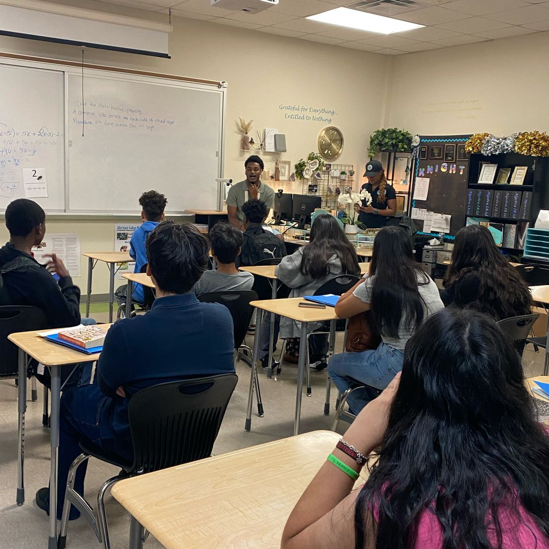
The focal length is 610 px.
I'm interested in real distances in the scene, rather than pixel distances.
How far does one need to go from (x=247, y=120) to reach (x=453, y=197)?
265 centimetres

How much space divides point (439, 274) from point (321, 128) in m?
2.45

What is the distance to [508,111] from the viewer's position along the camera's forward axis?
276 inches

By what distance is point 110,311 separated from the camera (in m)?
5.25

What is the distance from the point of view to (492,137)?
22.2 feet

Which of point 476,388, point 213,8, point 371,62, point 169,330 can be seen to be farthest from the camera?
point 371,62

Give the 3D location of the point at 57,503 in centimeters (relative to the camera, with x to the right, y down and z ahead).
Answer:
(-83, 87, 234)

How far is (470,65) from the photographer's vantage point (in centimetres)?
741

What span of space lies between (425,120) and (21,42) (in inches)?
192

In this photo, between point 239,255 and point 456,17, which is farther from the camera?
point 456,17

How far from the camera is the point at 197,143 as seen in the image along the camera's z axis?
273 inches

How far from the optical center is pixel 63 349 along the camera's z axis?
2309 mm

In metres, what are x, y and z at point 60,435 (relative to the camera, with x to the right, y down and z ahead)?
(-0.78, 0.59, 2.25)

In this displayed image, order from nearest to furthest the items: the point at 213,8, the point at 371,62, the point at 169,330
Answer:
the point at 169,330 → the point at 213,8 → the point at 371,62

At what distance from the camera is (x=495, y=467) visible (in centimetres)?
89

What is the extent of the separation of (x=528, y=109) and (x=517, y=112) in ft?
0.46

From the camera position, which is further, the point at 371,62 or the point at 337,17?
the point at 371,62

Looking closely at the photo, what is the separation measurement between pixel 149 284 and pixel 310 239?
1137 mm

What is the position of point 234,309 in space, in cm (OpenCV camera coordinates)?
(-21, 19, 324)

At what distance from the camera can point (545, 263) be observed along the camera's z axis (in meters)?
6.30

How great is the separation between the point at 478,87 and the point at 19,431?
660cm

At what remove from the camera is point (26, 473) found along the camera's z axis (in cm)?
282

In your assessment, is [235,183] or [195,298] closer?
[195,298]
